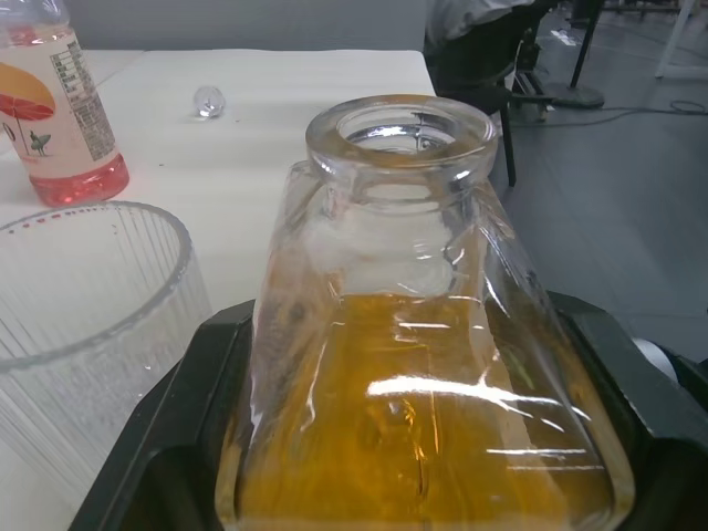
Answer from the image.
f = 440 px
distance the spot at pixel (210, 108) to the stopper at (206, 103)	0.8 centimetres.
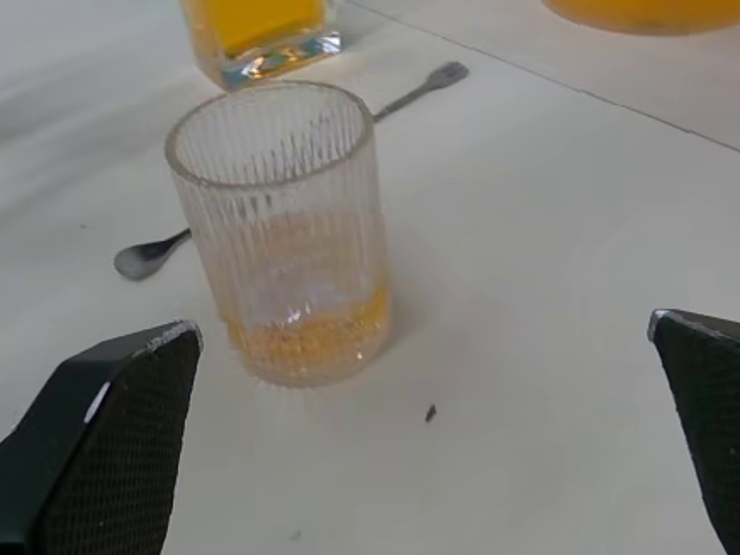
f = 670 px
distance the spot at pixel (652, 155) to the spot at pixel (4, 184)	35.8 centimetres.
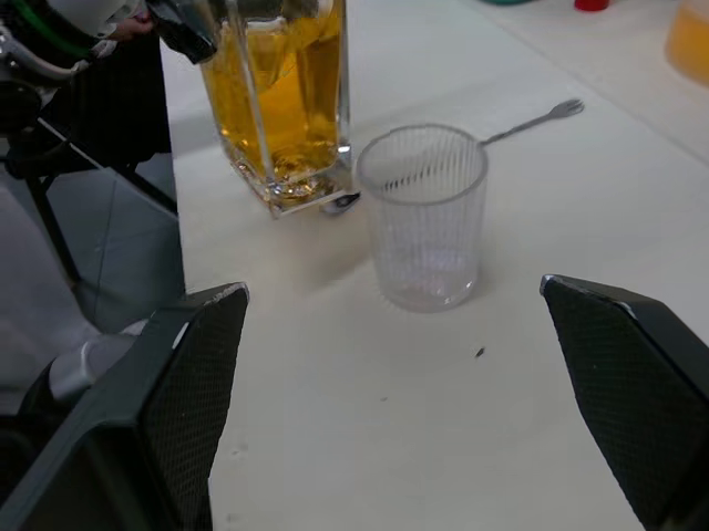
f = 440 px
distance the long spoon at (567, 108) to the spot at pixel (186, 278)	35.5 centimetres.
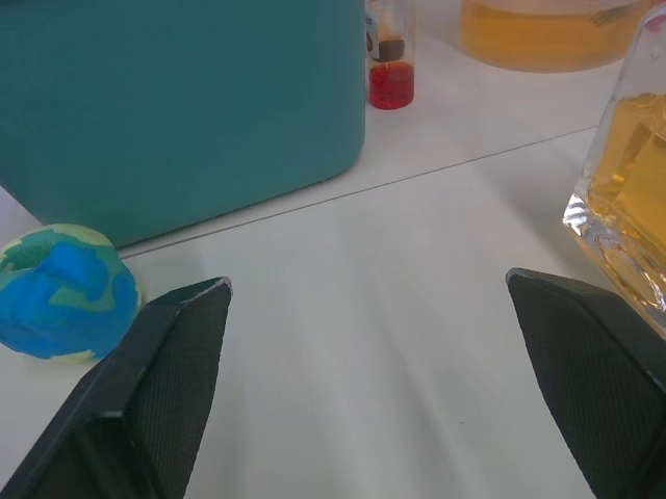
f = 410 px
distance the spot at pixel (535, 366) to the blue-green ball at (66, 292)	19.0 centimetres.
